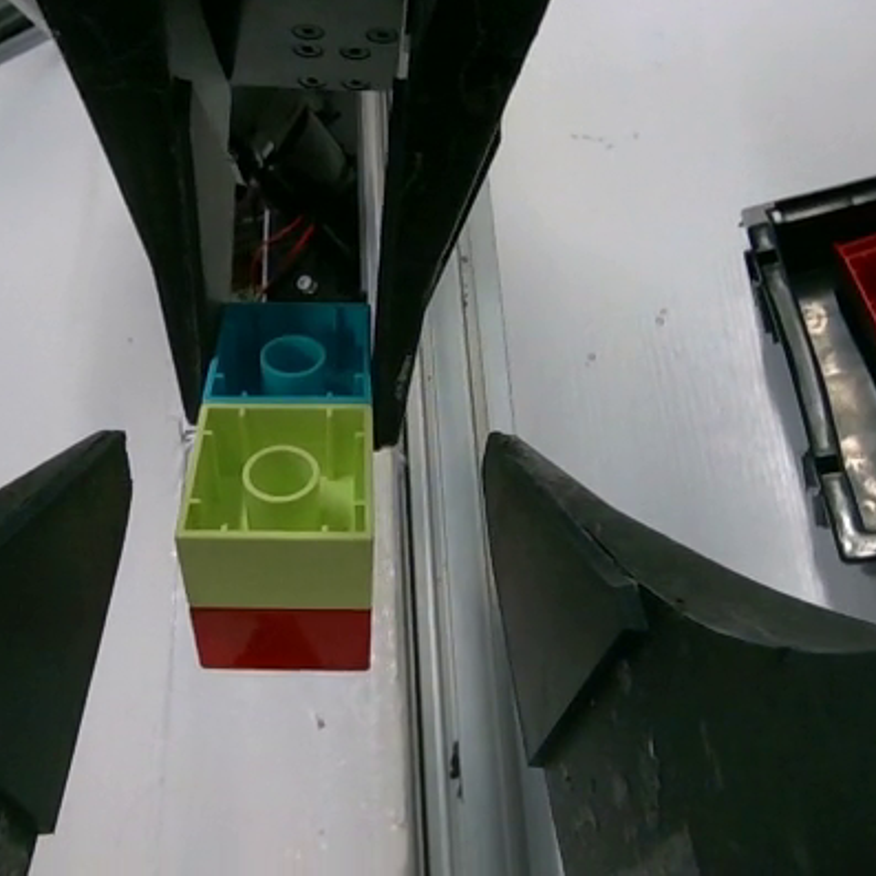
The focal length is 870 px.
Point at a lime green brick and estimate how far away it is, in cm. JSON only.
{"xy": [290, 550], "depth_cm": 13.9}
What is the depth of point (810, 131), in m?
0.45
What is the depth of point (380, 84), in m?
0.19
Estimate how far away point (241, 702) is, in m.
0.47
